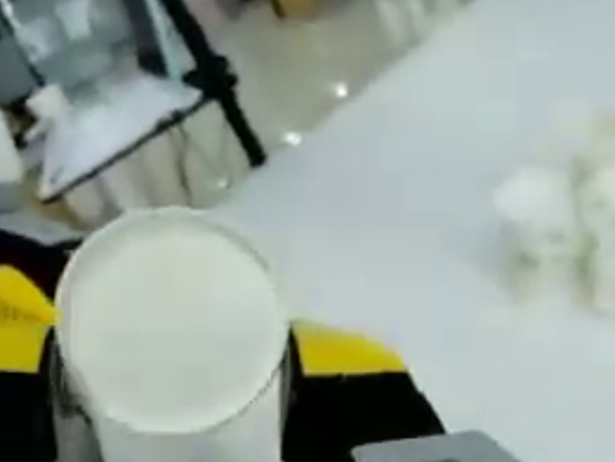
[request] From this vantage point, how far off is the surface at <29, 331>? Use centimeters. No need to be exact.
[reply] 9 cm.
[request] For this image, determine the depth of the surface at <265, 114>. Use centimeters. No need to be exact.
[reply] 351 cm.
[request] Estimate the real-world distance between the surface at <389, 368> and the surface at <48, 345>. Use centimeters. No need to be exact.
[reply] 7 cm.
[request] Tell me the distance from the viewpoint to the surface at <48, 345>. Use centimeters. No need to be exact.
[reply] 9 cm.
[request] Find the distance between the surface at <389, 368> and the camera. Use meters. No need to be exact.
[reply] 0.10 m.
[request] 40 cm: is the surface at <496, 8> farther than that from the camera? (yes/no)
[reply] Yes.
